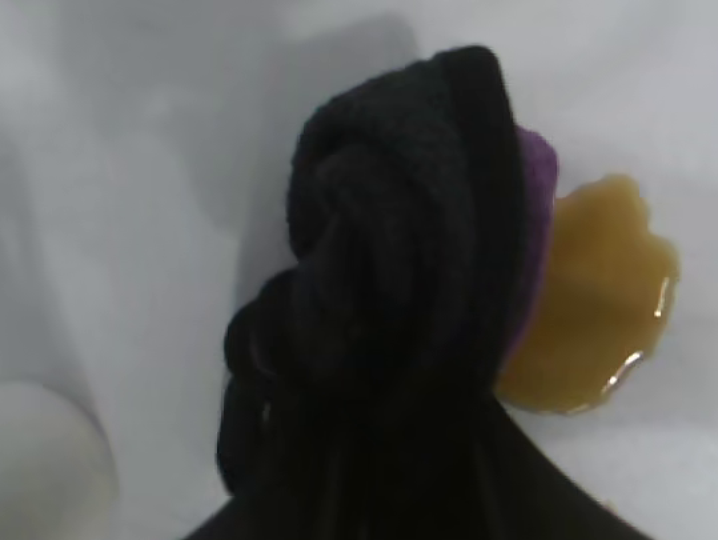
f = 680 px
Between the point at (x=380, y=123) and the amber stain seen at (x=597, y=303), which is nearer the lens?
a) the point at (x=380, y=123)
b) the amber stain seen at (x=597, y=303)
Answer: a)
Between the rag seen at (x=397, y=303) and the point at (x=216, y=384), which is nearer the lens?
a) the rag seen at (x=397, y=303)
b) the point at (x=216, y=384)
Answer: a)
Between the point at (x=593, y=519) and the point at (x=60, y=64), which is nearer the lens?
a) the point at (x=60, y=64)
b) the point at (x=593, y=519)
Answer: b)
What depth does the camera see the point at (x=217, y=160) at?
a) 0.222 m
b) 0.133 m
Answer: b)
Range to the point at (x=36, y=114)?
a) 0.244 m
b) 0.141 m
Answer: b)
